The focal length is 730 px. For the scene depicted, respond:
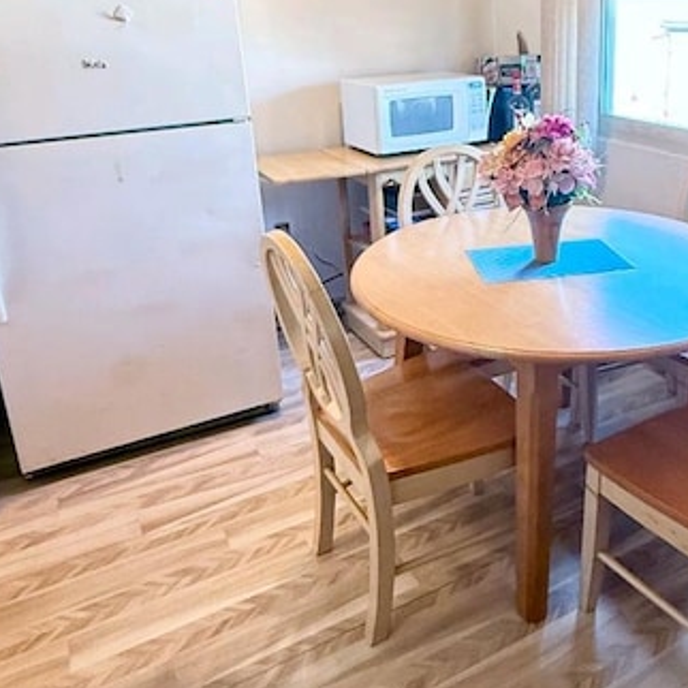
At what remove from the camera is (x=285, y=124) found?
3214 millimetres

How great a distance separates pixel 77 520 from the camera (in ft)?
8.10

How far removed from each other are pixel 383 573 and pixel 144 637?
63 cm

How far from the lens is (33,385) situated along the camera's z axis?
2.51 meters

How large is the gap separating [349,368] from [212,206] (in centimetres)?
112

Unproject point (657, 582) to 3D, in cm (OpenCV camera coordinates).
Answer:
(81, 61, 190)

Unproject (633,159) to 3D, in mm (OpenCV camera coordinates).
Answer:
(1186, -751, 2783)

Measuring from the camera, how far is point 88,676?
6.36 ft

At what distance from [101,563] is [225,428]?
659mm

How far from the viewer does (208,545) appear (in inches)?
89.4

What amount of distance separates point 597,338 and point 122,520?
1.58 metres

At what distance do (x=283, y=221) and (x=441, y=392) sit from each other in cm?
166

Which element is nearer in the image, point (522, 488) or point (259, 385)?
point (522, 488)

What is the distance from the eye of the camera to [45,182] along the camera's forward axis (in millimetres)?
2270

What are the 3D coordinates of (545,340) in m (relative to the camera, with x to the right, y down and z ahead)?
(0.43, -0.01, 1.52)

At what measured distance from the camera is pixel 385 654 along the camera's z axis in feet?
6.01

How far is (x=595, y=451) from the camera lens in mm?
1658

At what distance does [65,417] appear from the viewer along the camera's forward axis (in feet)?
8.47

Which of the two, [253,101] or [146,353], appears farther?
[253,101]

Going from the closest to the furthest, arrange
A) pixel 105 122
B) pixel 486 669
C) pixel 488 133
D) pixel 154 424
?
pixel 486 669
pixel 105 122
pixel 154 424
pixel 488 133

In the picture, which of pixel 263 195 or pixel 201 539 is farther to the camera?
pixel 263 195

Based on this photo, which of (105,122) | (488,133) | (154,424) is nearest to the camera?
(105,122)

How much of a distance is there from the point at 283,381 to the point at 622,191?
160 cm
